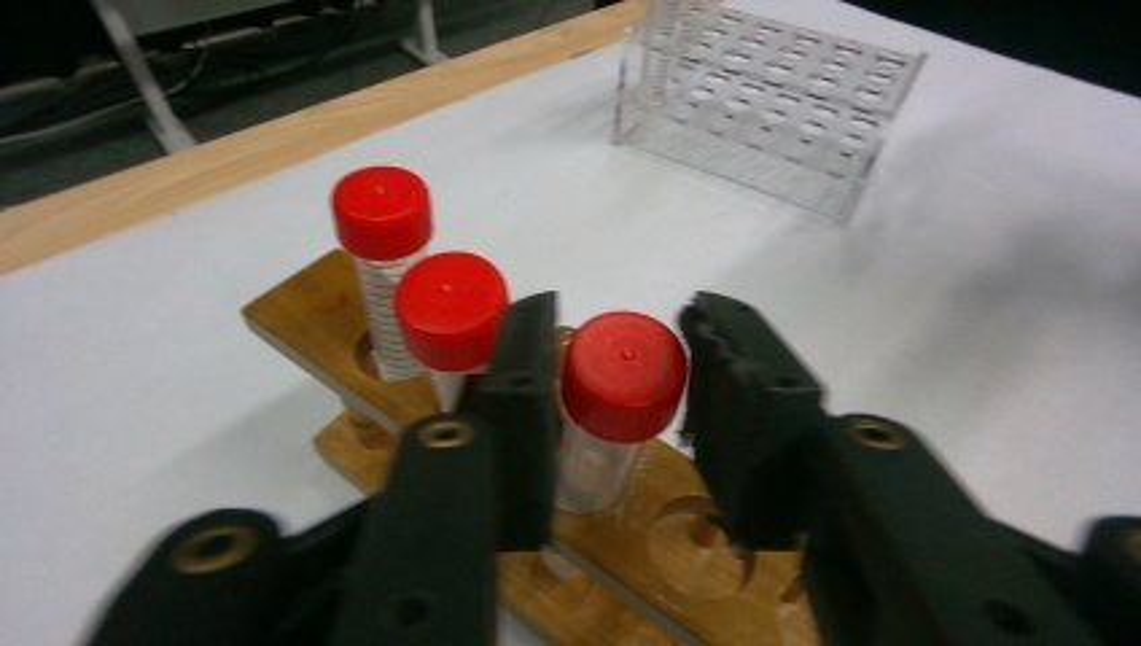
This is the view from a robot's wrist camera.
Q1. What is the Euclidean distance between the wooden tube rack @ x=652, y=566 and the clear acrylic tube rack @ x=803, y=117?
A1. approximately 27.0 cm

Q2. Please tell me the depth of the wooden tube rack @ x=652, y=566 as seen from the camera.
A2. approximately 12.0 cm

